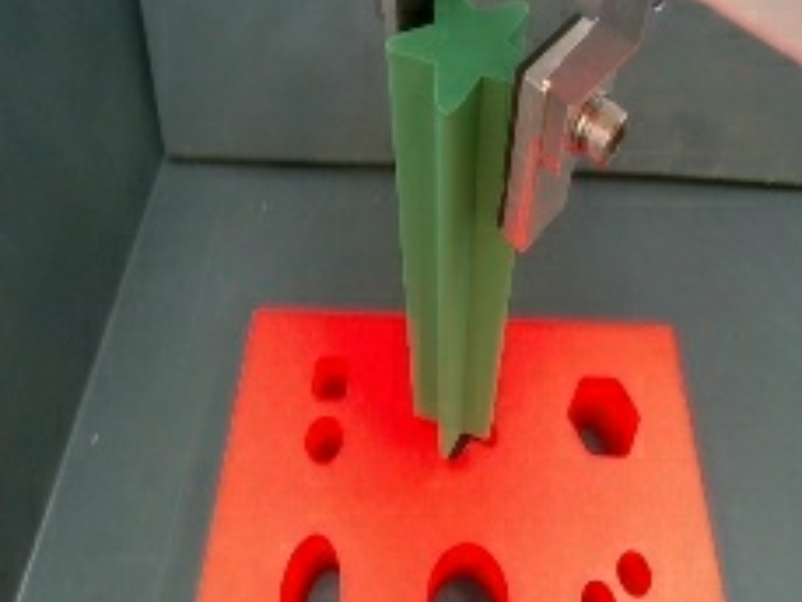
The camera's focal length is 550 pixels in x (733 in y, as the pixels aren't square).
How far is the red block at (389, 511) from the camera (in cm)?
25.7
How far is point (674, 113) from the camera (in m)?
0.400
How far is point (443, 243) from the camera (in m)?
0.142
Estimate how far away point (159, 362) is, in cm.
34.4
